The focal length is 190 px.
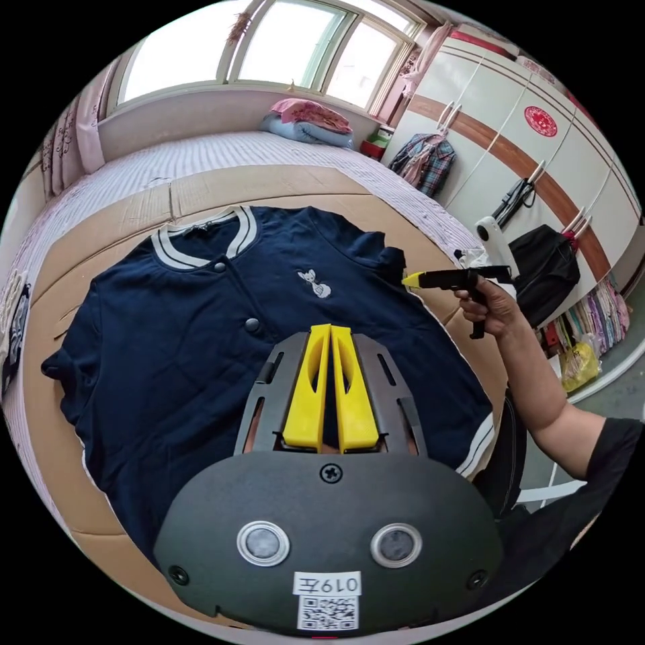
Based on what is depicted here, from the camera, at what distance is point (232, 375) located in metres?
0.253

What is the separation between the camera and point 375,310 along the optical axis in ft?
1.325

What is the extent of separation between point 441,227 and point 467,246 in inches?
8.57

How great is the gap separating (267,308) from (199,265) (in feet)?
0.588

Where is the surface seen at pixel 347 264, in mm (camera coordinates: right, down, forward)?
(53, -157, 453)

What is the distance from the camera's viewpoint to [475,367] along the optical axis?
432 mm

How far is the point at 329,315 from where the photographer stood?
14.17 inches

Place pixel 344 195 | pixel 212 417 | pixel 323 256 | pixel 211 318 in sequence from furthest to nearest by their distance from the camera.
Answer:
pixel 344 195 → pixel 323 256 → pixel 211 318 → pixel 212 417

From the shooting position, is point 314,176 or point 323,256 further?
point 314,176

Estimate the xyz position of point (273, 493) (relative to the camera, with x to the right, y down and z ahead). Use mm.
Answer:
(-15, 48, 41)

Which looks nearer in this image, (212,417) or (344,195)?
(212,417)

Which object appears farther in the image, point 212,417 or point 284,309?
point 284,309

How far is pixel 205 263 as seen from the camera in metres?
0.327

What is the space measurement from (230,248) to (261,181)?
0.468 meters

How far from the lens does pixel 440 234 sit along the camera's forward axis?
91.9 cm

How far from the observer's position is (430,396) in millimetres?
337

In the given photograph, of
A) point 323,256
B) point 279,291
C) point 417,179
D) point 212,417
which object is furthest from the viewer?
point 417,179

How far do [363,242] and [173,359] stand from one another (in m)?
0.531

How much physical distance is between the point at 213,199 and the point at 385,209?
0.714 meters

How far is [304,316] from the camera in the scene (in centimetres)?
33.9

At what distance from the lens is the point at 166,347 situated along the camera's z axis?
0.242m

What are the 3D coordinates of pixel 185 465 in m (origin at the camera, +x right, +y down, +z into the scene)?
(-0.192, 0.190, 0.174)

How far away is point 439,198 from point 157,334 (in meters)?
3.047
